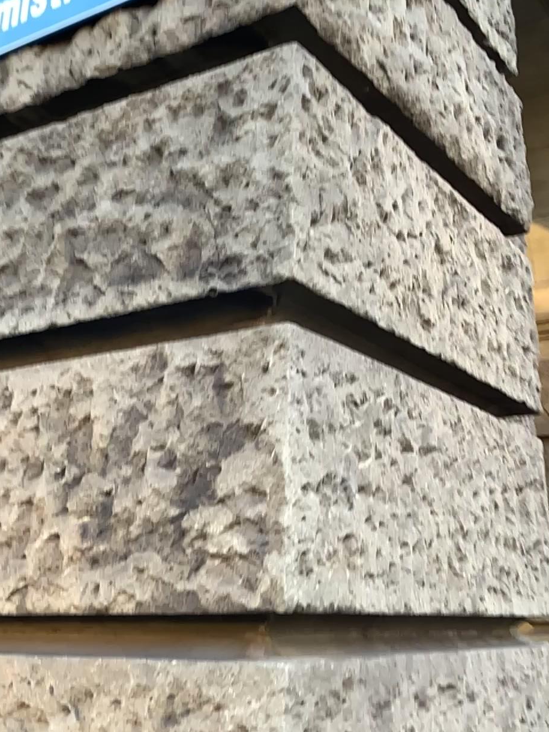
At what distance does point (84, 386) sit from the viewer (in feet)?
5.63

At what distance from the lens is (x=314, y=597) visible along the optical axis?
1495 mm

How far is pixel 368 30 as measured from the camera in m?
1.89

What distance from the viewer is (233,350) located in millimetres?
1564

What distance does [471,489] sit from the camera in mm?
2038

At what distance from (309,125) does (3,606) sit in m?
1.00

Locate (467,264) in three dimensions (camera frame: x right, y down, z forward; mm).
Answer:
(450, -236, 2206)

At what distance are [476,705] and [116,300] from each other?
104 cm

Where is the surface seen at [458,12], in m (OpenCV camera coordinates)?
(0.48, -0.92, 2.41)

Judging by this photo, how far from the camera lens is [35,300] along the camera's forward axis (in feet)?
6.07

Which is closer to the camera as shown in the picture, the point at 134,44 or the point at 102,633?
the point at 102,633

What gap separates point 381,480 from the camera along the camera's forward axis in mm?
1705

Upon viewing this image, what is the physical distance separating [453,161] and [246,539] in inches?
45.9

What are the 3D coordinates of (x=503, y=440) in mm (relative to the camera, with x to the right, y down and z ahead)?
(538, 174, 2250)

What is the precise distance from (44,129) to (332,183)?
68cm

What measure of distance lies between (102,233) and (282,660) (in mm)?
828

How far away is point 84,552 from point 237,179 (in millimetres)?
676

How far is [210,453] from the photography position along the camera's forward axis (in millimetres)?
1529

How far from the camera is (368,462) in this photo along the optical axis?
1675mm

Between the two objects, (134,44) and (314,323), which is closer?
(314,323)
